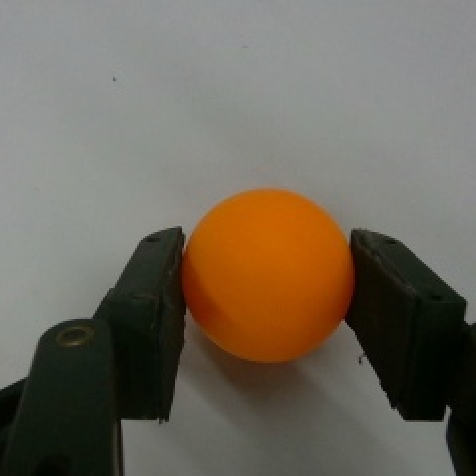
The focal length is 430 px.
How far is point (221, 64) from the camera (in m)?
0.148
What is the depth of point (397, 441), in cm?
11.6
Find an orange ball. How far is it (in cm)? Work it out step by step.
Pixel: (268, 268)
Opposite edges: (207, 214), (328, 335)
Size in the image = √((328 − 207)² + (335 − 214)²) = 171 px
Physical size ≈ 3.3 cm
Depth = focal length × physical size / size in the image = 430 × 3.3 / 171 = 8.3 cm
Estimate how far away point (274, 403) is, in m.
0.115
